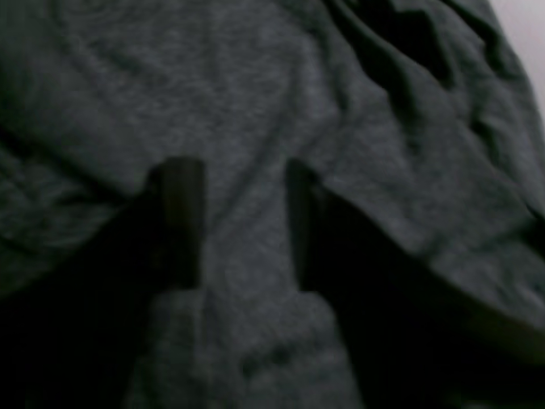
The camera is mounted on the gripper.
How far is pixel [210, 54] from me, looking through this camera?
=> roughly 17.6 centimeters
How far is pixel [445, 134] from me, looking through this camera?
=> roughly 20.7 centimeters
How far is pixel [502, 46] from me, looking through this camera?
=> roughly 23.0 centimeters
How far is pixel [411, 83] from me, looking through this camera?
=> roughly 20.4 centimeters
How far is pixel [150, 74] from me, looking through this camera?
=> roughly 16.4 centimeters
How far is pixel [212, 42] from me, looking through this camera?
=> roughly 17.7 centimeters
